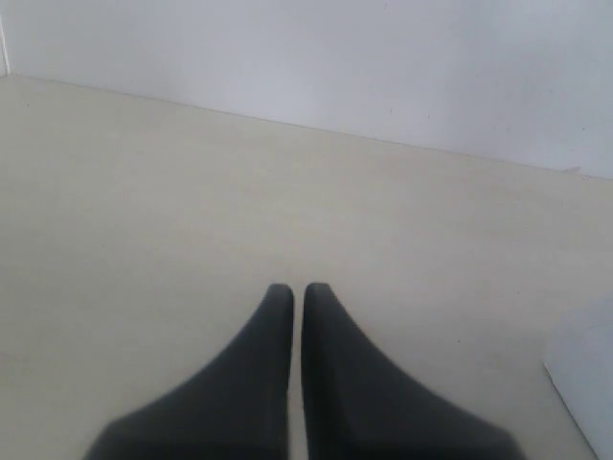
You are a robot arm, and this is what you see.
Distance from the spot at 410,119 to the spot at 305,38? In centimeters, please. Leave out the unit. 18.6
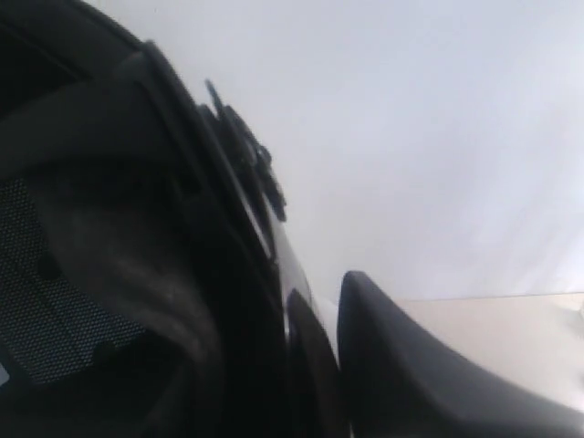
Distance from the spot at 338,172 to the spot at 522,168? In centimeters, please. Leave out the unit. 54.4
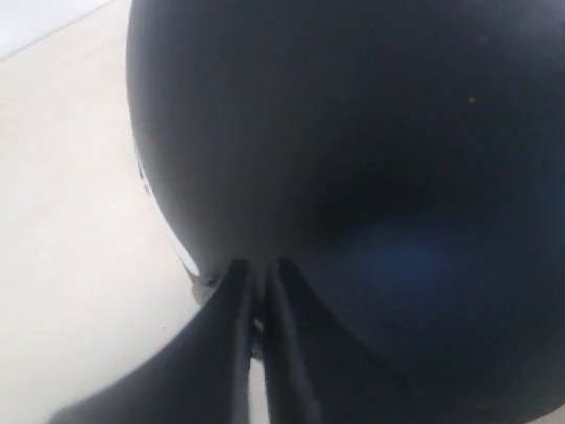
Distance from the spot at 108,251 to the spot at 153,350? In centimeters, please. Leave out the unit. 10.8
